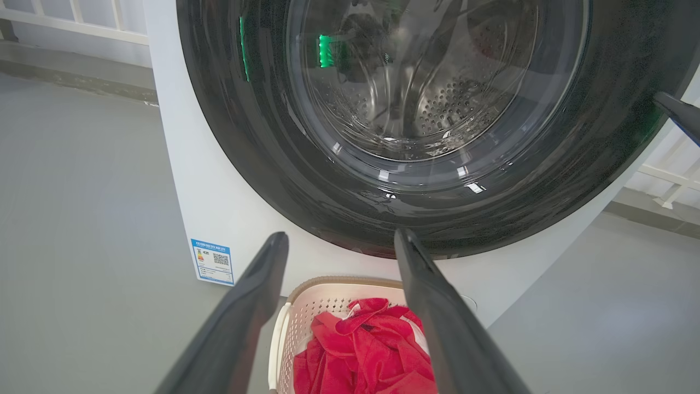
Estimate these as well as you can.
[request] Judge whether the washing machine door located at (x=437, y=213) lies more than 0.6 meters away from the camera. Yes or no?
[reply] No.
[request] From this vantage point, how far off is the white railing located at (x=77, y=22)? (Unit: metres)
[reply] From the viewpoint of this photo, the white railing located at (x=77, y=22) is 0.865 meters away.
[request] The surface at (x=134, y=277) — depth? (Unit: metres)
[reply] The photo places the surface at (x=134, y=277) at a depth of 0.471 meters.
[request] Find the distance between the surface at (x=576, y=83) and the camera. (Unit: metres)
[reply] The camera sees the surface at (x=576, y=83) at a depth of 0.238 meters.
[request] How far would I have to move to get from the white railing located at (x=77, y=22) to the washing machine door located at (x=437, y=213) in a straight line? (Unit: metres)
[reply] A string stretched from the white railing located at (x=77, y=22) to the washing machine door located at (x=437, y=213) would measure 1.333 meters.
